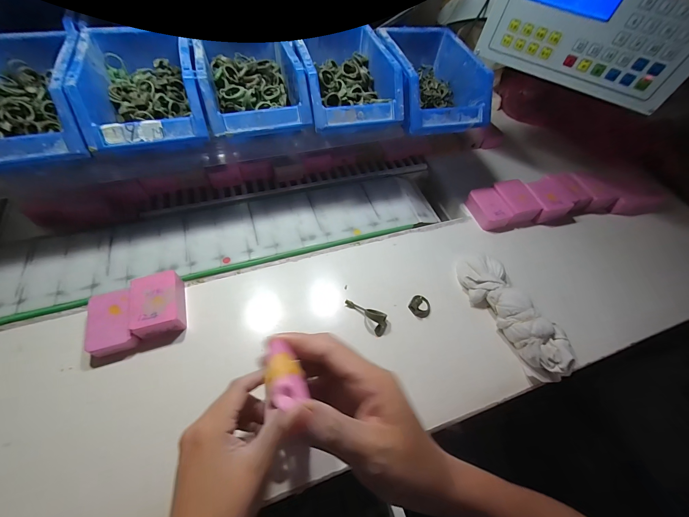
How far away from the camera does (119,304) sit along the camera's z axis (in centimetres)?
34.0

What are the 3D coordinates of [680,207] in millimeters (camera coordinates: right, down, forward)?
(635, -97, 551)

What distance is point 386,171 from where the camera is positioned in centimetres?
54.5

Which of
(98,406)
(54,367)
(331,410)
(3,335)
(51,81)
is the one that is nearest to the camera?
(331,410)

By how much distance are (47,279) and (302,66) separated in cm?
41.5

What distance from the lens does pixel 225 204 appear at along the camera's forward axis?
18.49 inches

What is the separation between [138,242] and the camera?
410 mm

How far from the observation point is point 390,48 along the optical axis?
40.5cm

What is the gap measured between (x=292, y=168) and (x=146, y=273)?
0.27 metres

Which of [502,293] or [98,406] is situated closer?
[502,293]

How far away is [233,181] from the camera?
18.78 inches

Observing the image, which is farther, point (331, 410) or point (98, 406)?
point (98, 406)

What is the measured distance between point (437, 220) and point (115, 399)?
2.025 feet

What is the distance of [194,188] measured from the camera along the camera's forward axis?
0.48 meters

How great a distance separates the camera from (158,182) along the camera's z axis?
1.505 feet

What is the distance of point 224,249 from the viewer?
16.17 inches

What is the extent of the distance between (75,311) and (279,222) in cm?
27.5

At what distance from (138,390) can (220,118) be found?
0.49m

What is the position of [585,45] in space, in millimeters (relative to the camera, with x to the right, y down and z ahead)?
(314, -277, 380)

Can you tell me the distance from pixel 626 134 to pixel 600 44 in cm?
35.5

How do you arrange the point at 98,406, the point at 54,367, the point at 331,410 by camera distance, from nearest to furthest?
the point at 331,410 < the point at 54,367 < the point at 98,406

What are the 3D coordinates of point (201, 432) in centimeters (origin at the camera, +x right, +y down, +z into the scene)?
(-10.6, 12.9, 21.7)
